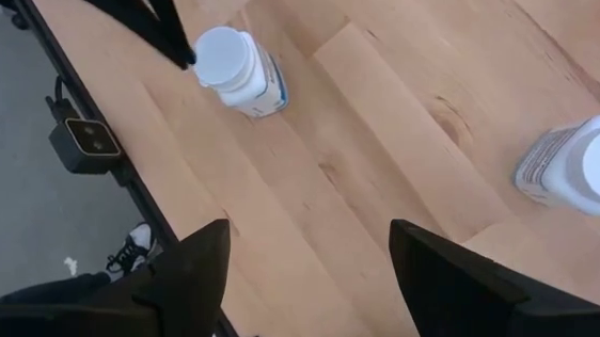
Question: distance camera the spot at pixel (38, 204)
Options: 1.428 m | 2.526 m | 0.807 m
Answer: 1.428 m

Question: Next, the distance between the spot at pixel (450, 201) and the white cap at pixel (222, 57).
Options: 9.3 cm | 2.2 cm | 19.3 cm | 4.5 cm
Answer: 19.3 cm

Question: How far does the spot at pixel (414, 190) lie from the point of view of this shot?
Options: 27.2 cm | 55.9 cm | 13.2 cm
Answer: 27.2 cm

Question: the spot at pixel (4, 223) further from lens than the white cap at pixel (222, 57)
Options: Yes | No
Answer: Yes

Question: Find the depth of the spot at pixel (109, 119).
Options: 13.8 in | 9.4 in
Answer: 13.8 in

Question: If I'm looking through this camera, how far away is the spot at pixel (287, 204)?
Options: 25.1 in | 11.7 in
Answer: 11.7 in

